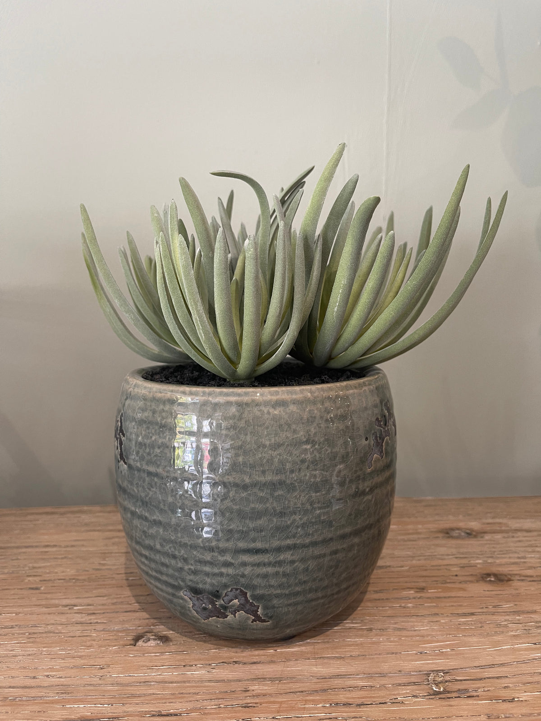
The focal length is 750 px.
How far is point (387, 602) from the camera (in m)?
0.44
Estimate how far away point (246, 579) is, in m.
0.37
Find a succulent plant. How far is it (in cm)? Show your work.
Position in the image: (280, 282)
Endpoints: (98, 296), (482, 262)
Span in pixels = sqrt((482 - 98)**2 + (296 - 262)**2) = 386 px
Physical span ~ 20.5 cm
Distance = focal length * physical span / span in pixels = 750 * 20.5 / 386 = 39.8 cm
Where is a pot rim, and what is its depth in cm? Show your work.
Position in the image: (258, 389)
Endpoints: (126, 378), (385, 378)
Span in pixels = 385 - 126 = 259 px
Physical span ~ 12.9 cm
Distance = focal length * physical span / span in pixels = 750 * 12.9 / 259 = 37.4 cm
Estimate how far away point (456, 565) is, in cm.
48.4
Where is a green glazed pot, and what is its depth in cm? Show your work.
Position in the image: (256, 497)
Endpoints: (120, 504), (392, 491)
Span in pixels = sqrt((392 - 120)**2 + (504 - 491)**2) = 272 px
Physical span ~ 13.6 cm
Distance = focal length * physical span / span in pixels = 750 * 13.6 / 272 = 37.5 cm
